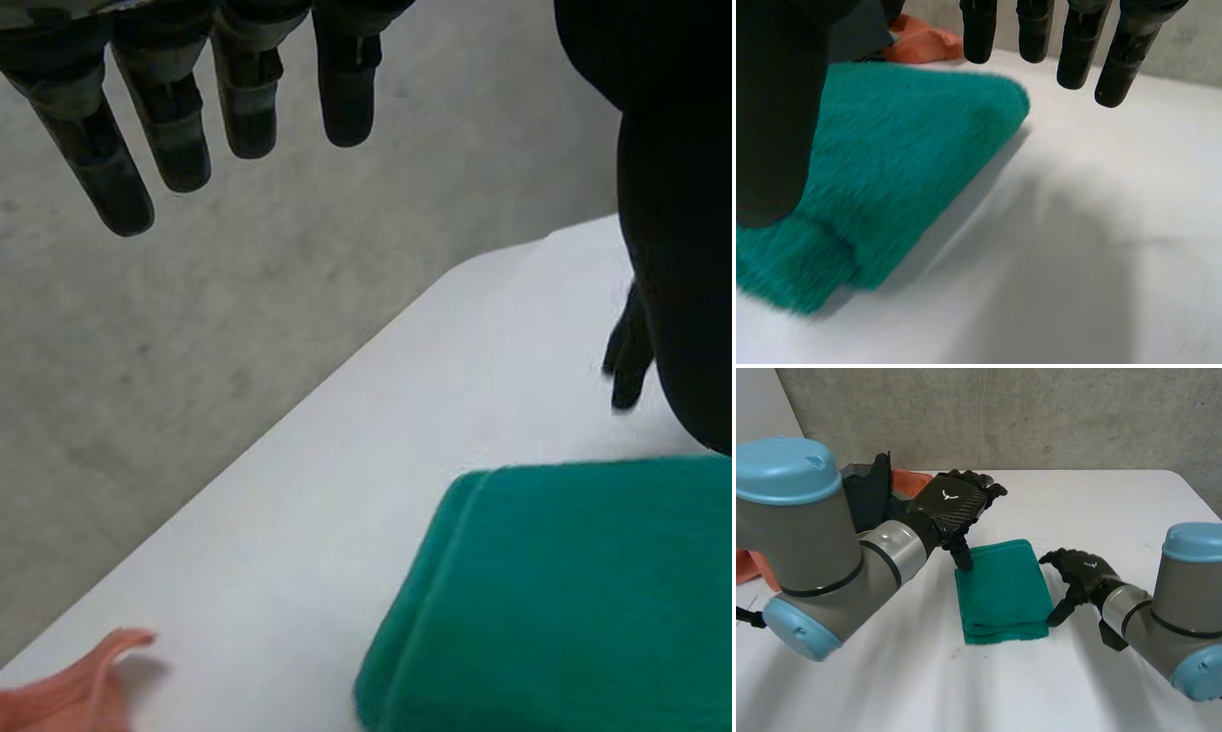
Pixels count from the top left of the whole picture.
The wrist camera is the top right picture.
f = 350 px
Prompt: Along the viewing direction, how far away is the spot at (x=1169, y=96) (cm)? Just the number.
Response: 47.5

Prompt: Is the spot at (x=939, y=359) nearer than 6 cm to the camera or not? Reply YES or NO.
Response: NO

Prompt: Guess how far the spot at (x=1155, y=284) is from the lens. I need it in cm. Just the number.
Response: 16.3

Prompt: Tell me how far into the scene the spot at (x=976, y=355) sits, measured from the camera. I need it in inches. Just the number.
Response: 4.9

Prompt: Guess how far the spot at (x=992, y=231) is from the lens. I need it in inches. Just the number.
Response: 7.3

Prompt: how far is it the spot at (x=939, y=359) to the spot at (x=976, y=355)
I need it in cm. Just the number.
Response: 1.4

